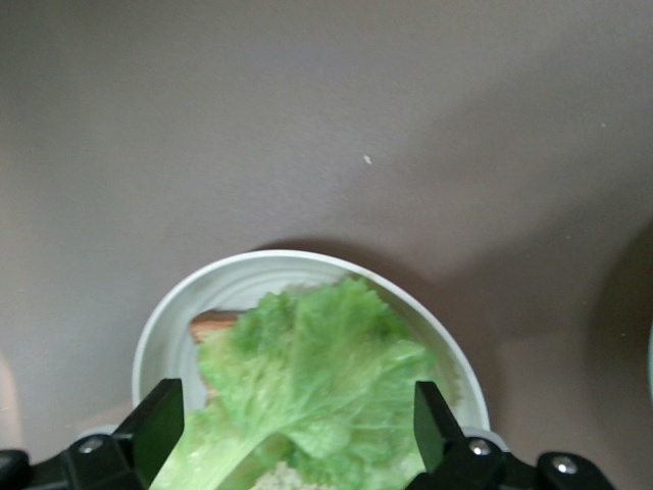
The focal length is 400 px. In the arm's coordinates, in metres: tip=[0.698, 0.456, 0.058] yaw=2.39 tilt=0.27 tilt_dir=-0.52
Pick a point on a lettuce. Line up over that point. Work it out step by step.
Lettuce: pixel (307, 389)
Spot straight below the gripper: (316, 367)
Gap right in the image ≈ -0.005 m
Gap up in the image ≈ -0.010 m
Image right, in the arm's axes = (cos(yaw), sin(yaw)) = (cos(2.39), sin(2.39)) = (-0.731, 0.683)
Image up, in the arm's axes = (-sin(yaw), cos(yaw)) = (-0.683, -0.731)
Move = gap right × image right + gap up × image up = -0.005 × (-0.731, 0.683) + (-0.010) × (-0.683, -0.731) = (0.010, 0.004) m
Target = tip + move = (0.698, 0.456) + (0.010, 0.004) = (0.708, 0.460) m
Length of the move = √(0.010² + 0.004²) = 0.011 m
Lined up to begin with (within 0.02 m)? 0.011 < 0.02, so yes
